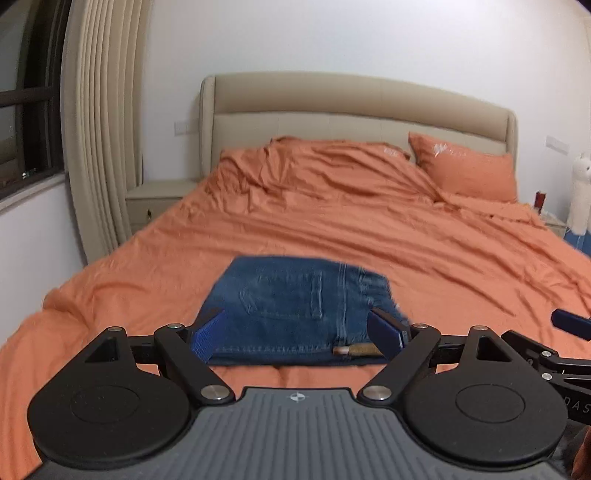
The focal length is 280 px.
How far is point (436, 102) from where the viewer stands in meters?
1.223

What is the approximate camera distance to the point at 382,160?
1.081 metres

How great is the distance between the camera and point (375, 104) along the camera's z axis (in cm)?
125.8

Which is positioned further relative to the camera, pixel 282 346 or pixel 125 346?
pixel 282 346

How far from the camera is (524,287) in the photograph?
51.2cm

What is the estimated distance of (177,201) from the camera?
1261 millimetres

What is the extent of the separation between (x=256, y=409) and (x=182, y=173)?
5.655ft

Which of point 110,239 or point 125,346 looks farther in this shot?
point 110,239

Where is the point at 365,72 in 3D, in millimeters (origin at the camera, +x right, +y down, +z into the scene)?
(370, -947, 1251)

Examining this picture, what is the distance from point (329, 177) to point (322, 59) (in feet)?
2.524

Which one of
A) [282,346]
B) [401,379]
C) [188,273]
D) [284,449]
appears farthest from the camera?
[188,273]

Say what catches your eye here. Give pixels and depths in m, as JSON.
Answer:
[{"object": "orange bed sheet", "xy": [369, 236], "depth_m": 0.733}, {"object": "blue denim pants", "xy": [296, 307], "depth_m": 0.417}]

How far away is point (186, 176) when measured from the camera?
5.103 ft

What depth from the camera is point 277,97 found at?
49.97 inches

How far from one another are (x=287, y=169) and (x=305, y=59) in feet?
2.405

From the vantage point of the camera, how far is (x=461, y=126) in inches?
49.70

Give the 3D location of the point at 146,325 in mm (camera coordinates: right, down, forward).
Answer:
(-237, 125, 370)

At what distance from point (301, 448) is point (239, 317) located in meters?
0.366
